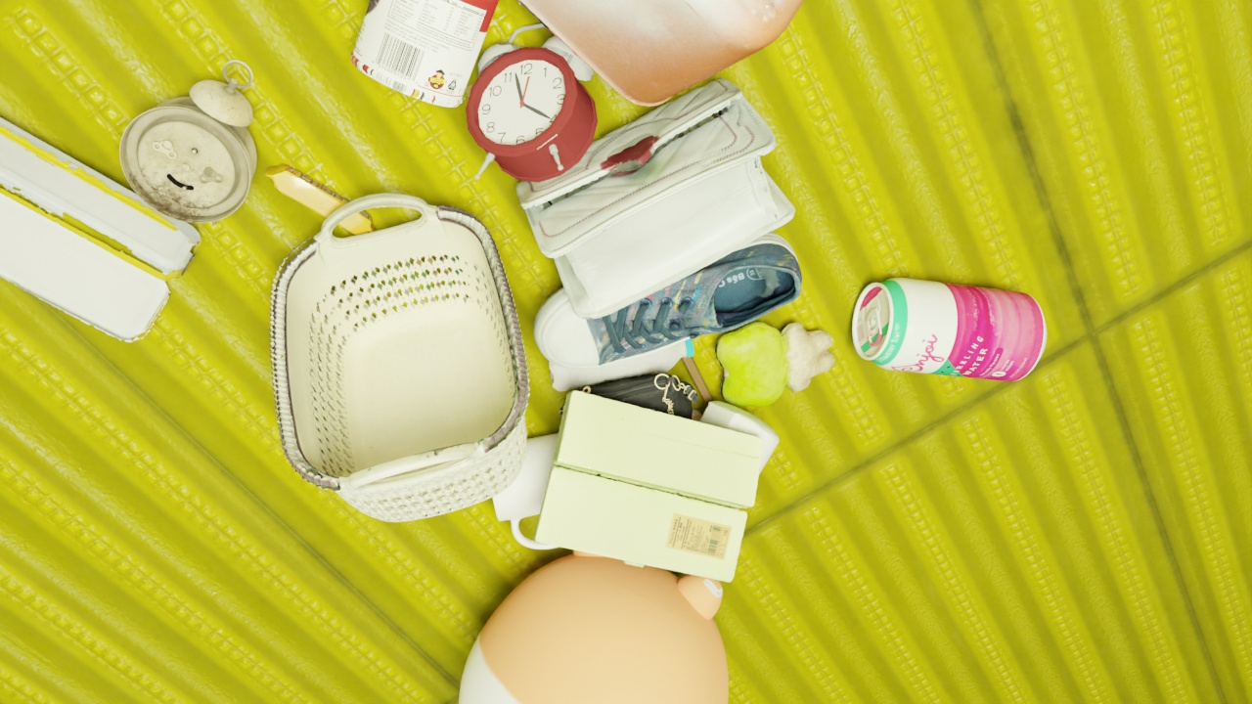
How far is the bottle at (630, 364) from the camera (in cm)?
84.4
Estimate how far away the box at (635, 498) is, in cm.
78.3
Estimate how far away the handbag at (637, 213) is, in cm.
72.1
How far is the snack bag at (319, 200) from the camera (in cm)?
74.3
